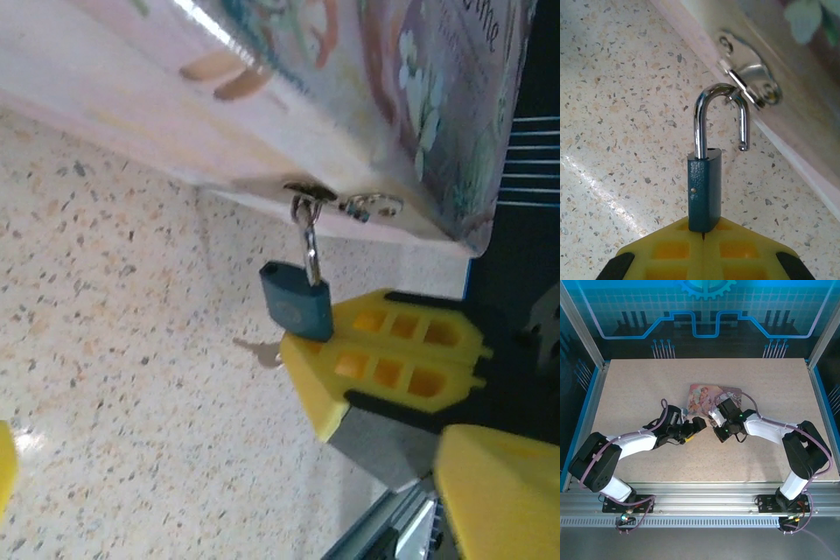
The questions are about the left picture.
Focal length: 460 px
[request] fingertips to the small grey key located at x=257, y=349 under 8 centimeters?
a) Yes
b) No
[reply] b
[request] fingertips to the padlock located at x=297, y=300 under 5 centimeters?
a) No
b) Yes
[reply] a
